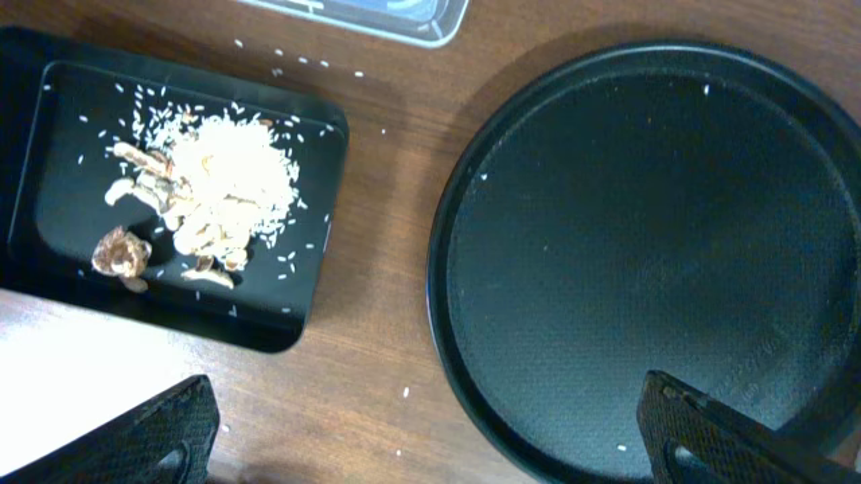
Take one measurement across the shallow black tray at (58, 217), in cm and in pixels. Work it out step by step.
True size ≈ 19.5 cm
Opposite edges: (120, 315), (180, 65)
Size in pixels = √((180 − 120)² + (315 − 65)²) = 257 px
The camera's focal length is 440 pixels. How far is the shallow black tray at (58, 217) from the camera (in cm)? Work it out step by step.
Distance from the camera = focal length × true size ÷ size in pixels = 440 × 19.5 ÷ 257 = 33.4 cm
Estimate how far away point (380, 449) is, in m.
0.357
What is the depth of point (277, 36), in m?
0.347
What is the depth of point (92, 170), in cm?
34.9
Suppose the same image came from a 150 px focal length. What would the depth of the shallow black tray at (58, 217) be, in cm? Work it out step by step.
Distance from the camera = focal length × true size ÷ size in pixels = 150 × 19.5 ÷ 257 = 11.4 cm
